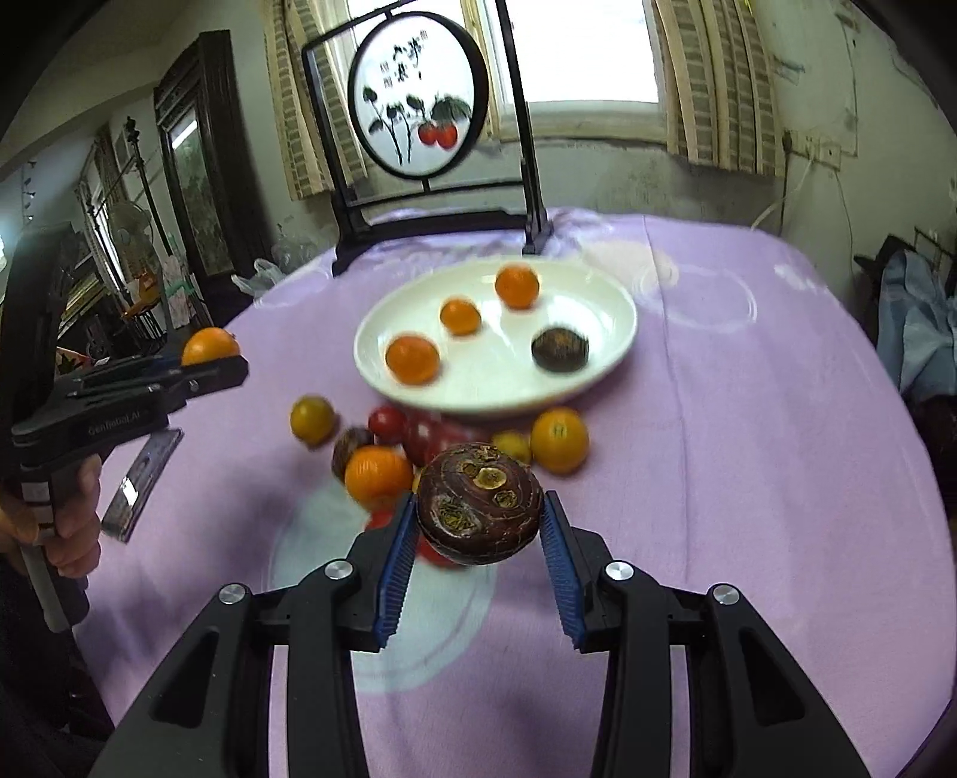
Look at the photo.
For a 9 centimetres opening, is the brown fruit seen at (481,503) narrow enough?
yes
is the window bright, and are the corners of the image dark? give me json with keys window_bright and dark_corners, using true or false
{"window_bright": true, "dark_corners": true}
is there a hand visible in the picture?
yes, there's a hand holding a black gripper on the left side.
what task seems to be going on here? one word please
sorting
Depth to the brown fruit seen at (481,503), please. No need to be exact. Write numbers in words.
eleven centimetres
